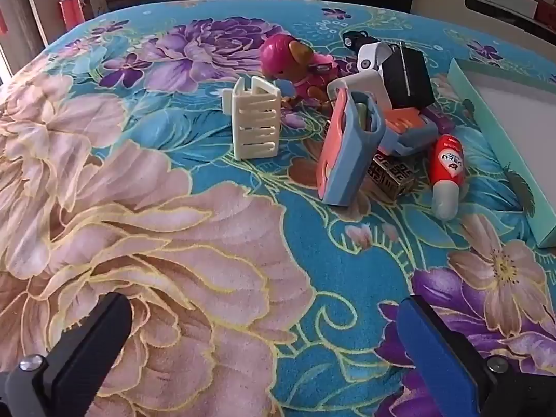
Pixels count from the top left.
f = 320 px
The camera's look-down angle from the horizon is 54°.
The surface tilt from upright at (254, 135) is 8°.
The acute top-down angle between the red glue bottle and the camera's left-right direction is 68°.
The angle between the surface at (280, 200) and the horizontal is 0°.
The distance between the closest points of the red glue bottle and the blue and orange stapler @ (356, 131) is 5.3 centimeters.
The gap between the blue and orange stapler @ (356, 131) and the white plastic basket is 3.2 centimeters.
